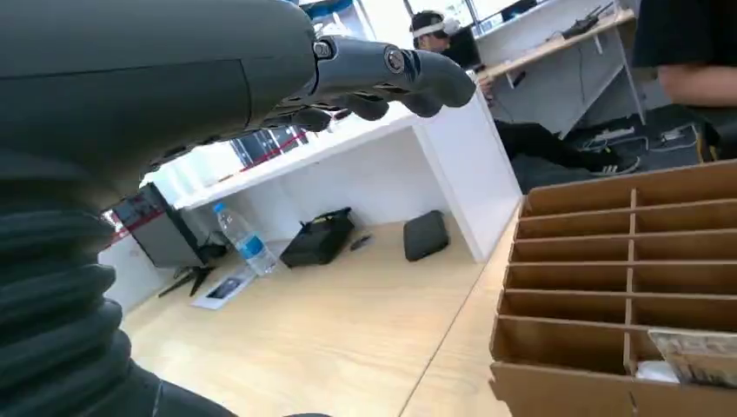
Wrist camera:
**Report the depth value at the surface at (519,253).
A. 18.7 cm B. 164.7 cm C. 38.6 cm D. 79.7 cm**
C. 38.6 cm

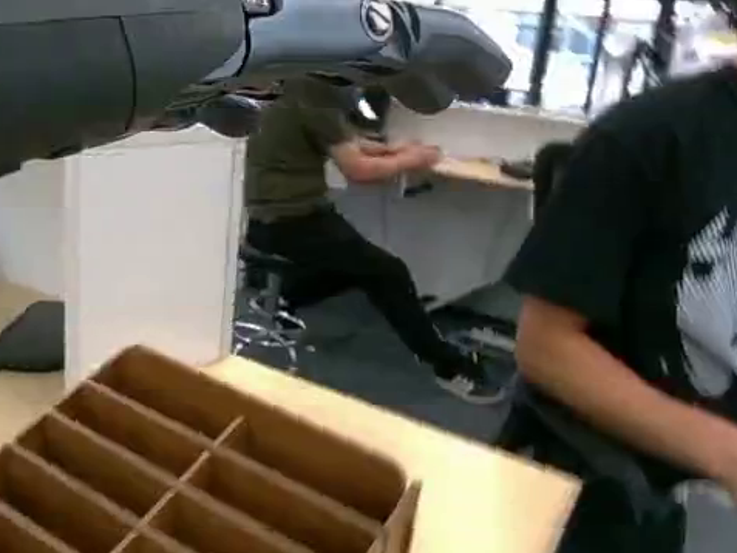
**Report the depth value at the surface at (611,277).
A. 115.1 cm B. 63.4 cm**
B. 63.4 cm

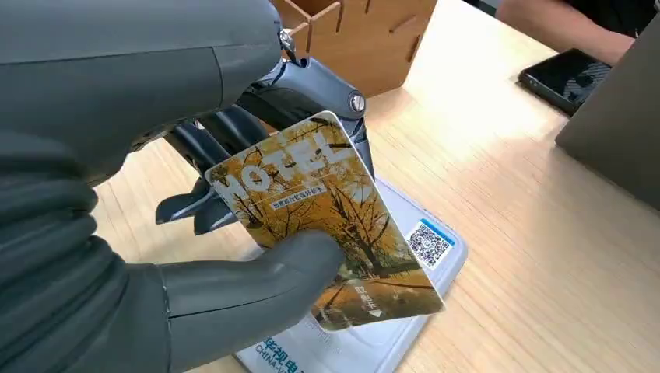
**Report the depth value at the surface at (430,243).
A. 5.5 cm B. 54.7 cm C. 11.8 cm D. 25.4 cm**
D. 25.4 cm

